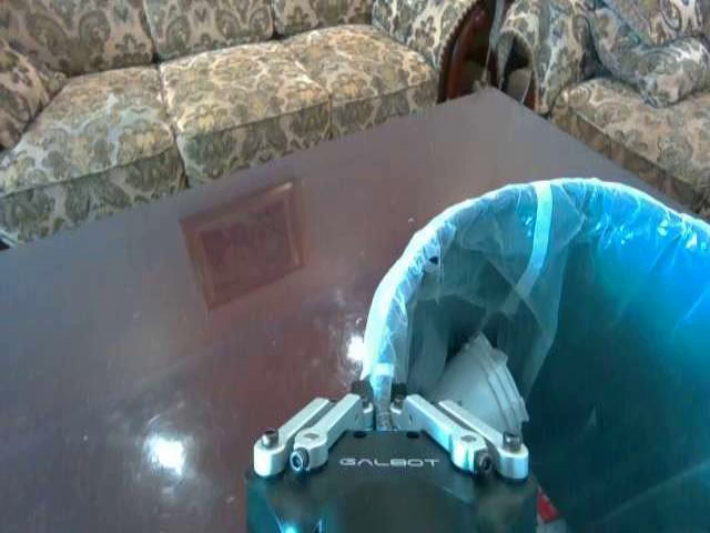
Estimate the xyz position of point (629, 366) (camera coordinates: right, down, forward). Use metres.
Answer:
(0.223, 0.060, 0.292)

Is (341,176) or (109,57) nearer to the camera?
(341,176)

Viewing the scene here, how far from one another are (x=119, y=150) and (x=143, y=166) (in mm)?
73

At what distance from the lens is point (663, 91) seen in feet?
4.264

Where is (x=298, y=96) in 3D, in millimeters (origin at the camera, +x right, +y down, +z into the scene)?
(-216, -473, 1319)

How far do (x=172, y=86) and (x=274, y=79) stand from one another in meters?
0.383

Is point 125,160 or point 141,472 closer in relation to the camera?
point 141,472

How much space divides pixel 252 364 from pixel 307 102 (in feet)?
3.031

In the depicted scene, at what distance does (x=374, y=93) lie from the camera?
4.684ft

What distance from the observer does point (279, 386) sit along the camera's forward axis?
571 mm

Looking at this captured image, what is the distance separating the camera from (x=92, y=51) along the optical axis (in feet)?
4.596

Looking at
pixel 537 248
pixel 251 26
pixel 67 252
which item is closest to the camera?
pixel 537 248

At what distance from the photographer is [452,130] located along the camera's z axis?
1099 millimetres

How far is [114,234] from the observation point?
0.802m

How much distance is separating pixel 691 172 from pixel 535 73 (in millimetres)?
623

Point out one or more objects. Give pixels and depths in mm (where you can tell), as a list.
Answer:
- trash bin [577, 334]: 321 mm
- white paper cup [479, 384]

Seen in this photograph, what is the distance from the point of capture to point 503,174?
948 mm

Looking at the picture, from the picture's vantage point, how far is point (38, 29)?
1.314 metres
